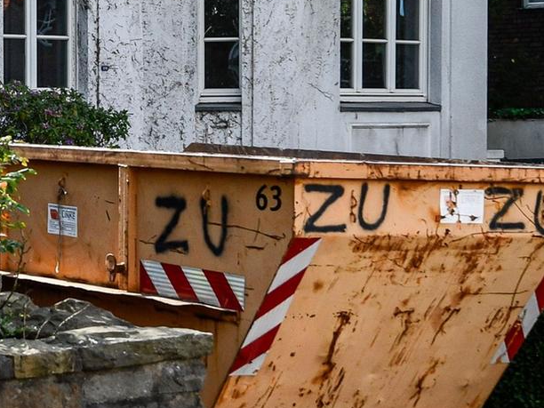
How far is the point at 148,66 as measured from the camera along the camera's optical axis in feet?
55.5

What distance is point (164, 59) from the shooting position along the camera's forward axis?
17.0m

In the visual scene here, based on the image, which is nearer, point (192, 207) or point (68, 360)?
point (68, 360)

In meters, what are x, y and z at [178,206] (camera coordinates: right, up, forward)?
(-0.46, -0.01, 7.63)

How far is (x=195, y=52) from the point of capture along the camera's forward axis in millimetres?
17151

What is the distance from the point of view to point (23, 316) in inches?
249

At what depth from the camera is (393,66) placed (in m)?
18.5

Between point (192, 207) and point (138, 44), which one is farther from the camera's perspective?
point (138, 44)

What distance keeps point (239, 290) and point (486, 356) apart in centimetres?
162

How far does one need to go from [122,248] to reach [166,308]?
0.49 metres

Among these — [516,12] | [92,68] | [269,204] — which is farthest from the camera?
[516,12]

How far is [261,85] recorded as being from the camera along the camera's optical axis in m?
17.0

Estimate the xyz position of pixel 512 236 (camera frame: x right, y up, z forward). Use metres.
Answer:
(1.18, -0.16, 7.65)

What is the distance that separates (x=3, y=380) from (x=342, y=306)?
2198 mm

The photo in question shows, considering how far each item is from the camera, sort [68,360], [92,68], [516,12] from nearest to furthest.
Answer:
[68,360], [92,68], [516,12]

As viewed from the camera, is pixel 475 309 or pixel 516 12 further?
pixel 516 12

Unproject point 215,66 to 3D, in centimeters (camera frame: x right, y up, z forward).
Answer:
(-63, 154, 1735)

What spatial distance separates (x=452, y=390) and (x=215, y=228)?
5.57 feet

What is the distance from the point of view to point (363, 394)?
25.6 ft

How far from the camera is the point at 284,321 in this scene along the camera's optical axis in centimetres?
720

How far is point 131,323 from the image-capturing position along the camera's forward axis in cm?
790

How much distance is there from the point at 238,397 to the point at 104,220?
51.4 inches

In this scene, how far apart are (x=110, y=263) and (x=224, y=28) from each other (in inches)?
378
